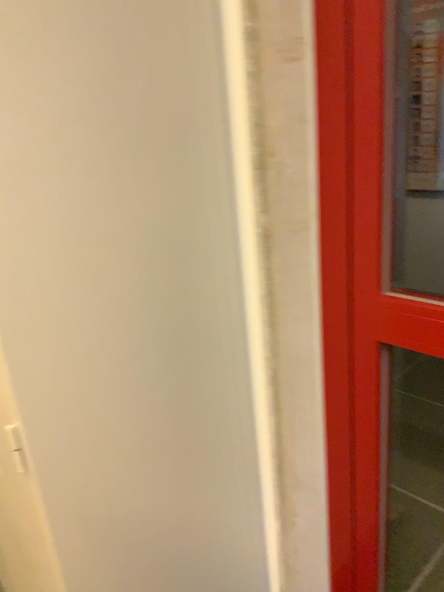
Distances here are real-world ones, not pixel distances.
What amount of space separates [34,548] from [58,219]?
2.19ft

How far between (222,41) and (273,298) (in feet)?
1.65

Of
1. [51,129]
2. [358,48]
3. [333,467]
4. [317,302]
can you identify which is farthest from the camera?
[333,467]

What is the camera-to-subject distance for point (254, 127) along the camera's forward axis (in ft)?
2.98

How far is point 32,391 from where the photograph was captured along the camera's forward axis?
80 cm

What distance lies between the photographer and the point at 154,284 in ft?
2.92

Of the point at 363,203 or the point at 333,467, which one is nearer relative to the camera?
the point at 363,203

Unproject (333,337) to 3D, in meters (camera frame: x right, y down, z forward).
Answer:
(0.23, 0.10, 1.00)

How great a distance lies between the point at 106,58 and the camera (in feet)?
2.54

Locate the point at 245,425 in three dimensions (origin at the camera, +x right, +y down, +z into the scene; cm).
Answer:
(6, 33, 117)

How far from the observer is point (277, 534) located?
123 centimetres

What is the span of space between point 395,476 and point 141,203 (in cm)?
169

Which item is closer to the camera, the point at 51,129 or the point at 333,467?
the point at 51,129

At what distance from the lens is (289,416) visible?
3.69 ft

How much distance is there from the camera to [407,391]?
8.14 ft

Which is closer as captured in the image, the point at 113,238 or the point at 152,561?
the point at 113,238

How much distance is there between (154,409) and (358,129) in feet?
2.08

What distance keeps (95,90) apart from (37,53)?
0.09 m

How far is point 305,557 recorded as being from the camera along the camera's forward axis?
4.16 feet

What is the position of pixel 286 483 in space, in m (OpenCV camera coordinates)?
(0.16, 0.46, 1.17)

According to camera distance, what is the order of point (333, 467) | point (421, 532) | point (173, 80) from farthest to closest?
point (421, 532)
point (333, 467)
point (173, 80)

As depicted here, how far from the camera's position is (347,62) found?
82 cm

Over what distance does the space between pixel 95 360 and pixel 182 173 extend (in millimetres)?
378
